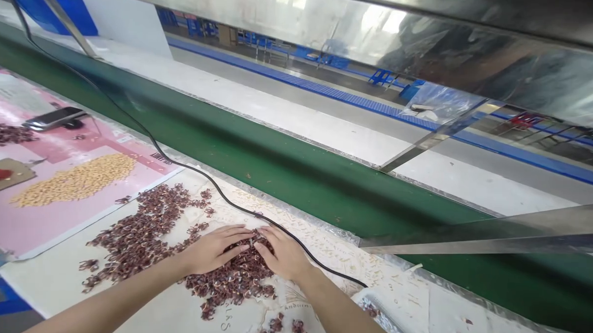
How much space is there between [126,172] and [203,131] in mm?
332

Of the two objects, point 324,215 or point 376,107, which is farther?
point 376,107

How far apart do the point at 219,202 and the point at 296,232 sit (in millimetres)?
253

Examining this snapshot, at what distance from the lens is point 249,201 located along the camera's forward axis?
1.514ft

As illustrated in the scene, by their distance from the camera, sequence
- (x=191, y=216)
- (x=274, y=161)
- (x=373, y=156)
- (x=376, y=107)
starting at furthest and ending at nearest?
(x=376, y=107)
(x=373, y=156)
(x=274, y=161)
(x=191, y=216)

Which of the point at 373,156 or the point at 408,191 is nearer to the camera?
the point at 408,191

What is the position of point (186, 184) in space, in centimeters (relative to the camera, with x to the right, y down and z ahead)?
(-34.7, 7.4, 45.3)

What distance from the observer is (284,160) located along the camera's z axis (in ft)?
2.088

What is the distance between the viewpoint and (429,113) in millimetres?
505

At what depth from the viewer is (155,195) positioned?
0.397m

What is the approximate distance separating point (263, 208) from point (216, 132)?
49.2 centimetres

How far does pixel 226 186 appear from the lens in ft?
1.568

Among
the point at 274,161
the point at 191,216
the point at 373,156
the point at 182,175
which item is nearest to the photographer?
the point at 191,216

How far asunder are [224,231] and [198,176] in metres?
0.258

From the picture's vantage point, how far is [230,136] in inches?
26.04

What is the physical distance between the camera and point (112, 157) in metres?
0.450

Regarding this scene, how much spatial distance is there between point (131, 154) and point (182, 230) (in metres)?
0.408

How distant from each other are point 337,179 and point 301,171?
148 mm

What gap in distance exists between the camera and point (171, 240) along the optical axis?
0.339m

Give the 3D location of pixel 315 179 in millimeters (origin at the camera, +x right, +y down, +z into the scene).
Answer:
(68, 69, 599)

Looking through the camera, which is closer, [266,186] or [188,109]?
[266,186]

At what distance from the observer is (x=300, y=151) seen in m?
0.697

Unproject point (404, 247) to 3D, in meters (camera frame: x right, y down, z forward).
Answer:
(0.224, 0.228, 0.343)
